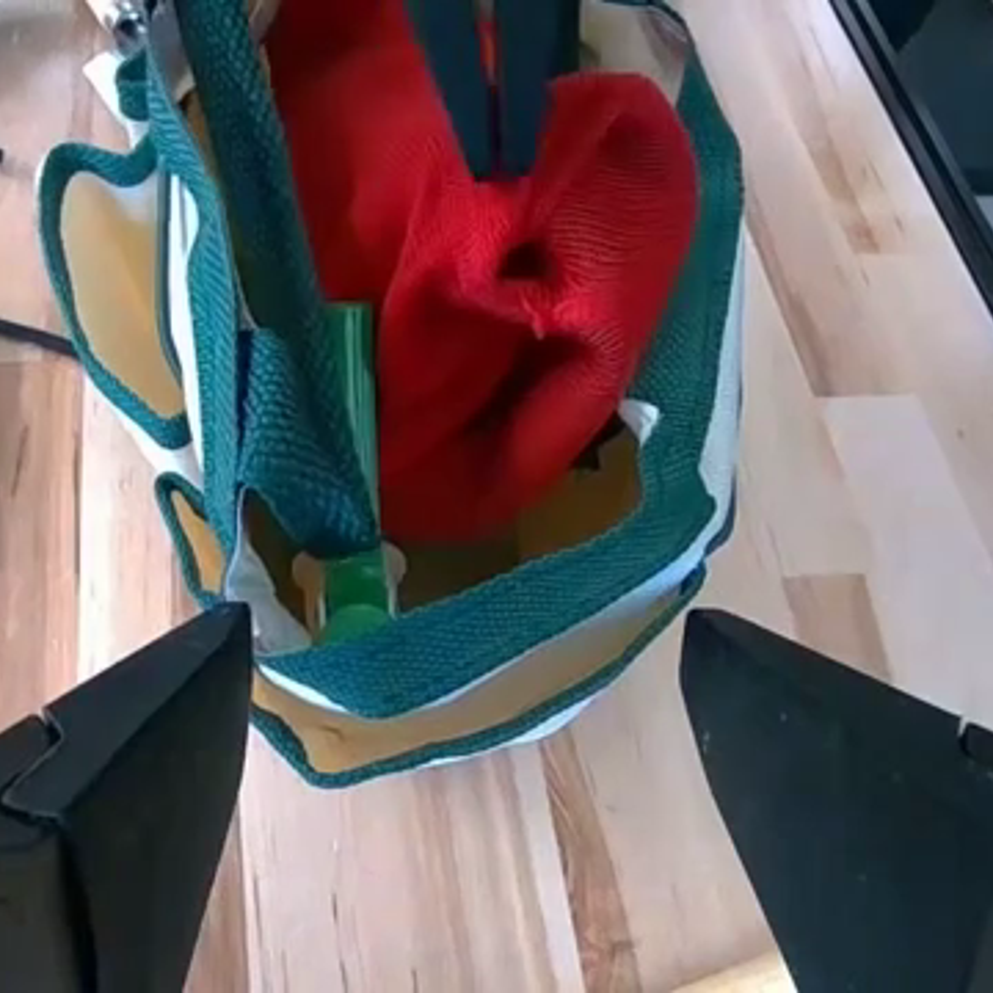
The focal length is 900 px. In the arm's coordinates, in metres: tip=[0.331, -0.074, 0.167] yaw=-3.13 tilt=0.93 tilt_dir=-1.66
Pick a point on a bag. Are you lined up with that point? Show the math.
Bag: pixel (530, 608)
Going straight down, the gripper lands at: (354, 893)
Gap right in the image ~ 0.016 m
Gap up in the image ~ 0.021 m
Image right, in the arm's axes = (cos(yaw), sin(yaw)) = (cos(-3.13), sin(-3.13)) = (-1.000, -0.012)
Image up, in the arm's axes = (-sin(yaw), cos(yaw)) = (0.012, -1.000)
Move = gap right * image right + gap up * image up = 0.016 * (-1.000, -0.012) + 0.021 * (0.012, -1.000) = (-0.016, -0.021) m
Goal = tip + move = (0.331, -0.074) + (-0.016, -0.021) = (0.315, -0.095) m
Length of the move = sqrt((-0.016)**2 + (-0.021)**2) = 0.026 m
Lined up (within 0.02 m)? 0.026 >= 0.02, so no
